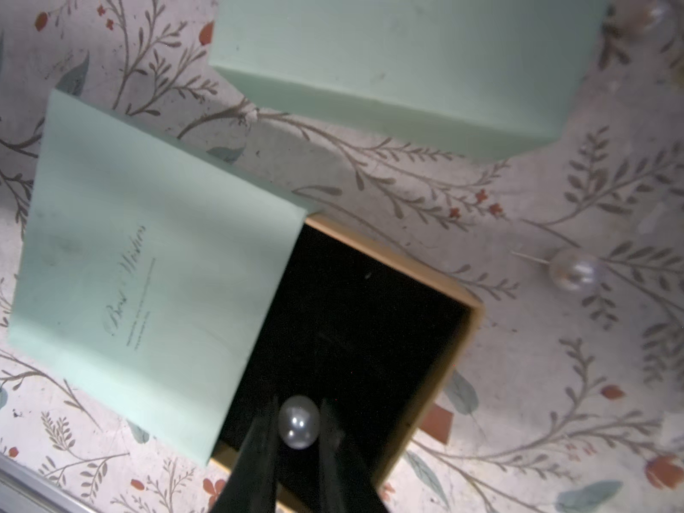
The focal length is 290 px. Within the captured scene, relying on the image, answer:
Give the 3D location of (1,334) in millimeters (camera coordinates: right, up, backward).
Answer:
(-192, -42, -137)

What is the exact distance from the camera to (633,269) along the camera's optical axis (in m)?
0.11

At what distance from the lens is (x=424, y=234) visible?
0.11 metres

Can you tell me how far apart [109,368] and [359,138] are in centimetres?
12.2

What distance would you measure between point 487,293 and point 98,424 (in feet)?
0.66

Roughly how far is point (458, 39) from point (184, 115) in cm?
10.2

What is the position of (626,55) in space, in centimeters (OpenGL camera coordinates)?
(8.7, 5.8, -10.1)

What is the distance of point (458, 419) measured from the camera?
4.90 inches

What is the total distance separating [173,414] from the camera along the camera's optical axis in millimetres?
94

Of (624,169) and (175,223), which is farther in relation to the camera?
(624,169)

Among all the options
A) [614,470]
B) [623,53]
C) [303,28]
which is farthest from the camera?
[614,470]

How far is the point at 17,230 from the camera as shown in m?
0.13

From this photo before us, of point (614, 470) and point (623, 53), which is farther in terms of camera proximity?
point (614, 470)

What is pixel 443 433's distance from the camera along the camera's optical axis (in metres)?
0.13

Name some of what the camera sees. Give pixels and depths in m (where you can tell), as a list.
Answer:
- round white pearl earring [299,424]
- mint cardboard box [153,249]: 0.086 m

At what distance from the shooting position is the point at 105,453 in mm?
143

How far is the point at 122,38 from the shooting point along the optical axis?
0.358 ft

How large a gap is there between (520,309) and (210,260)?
11.1 cm
